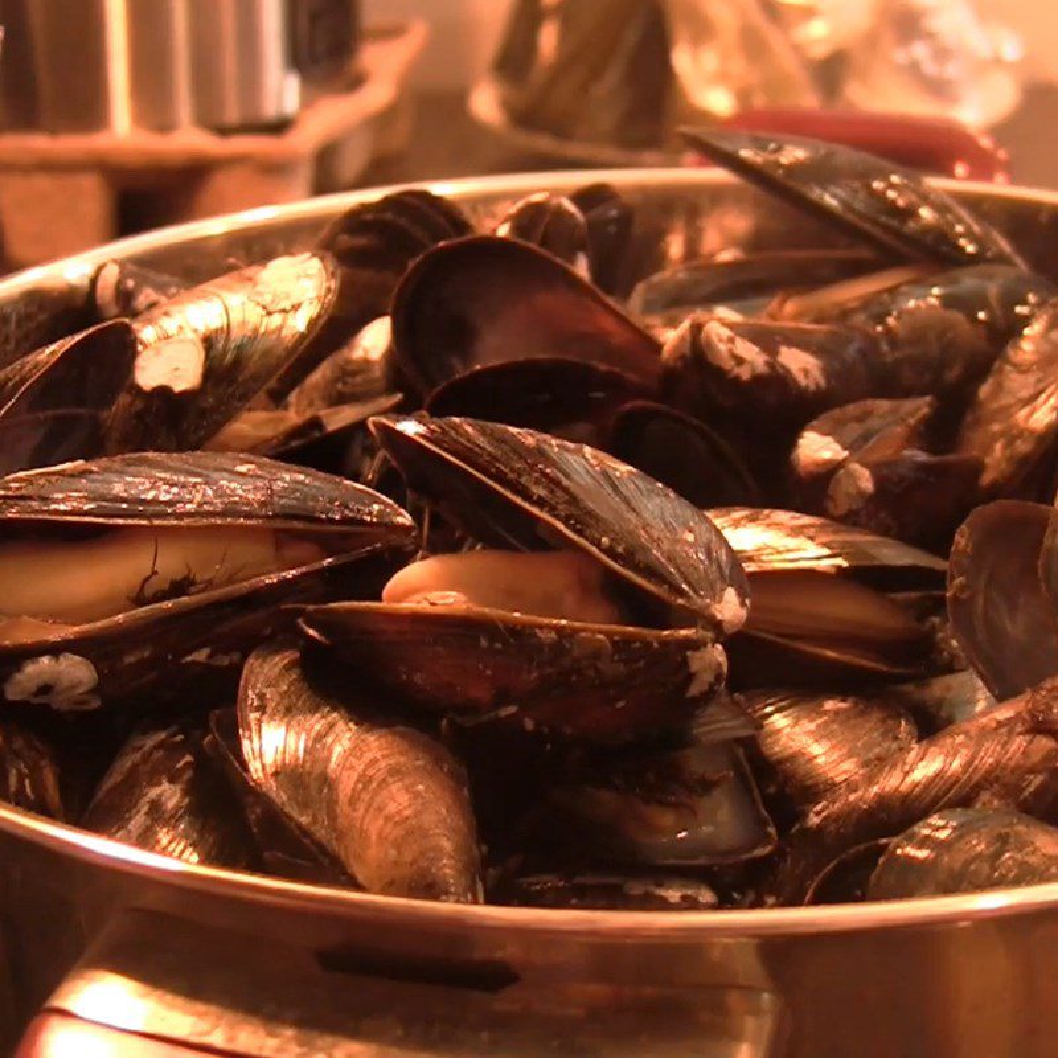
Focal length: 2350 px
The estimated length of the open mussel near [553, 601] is 6.0 centimetres.
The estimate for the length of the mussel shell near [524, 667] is 5.6 centimetres.
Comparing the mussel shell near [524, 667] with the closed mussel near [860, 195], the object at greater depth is the closed mussel.
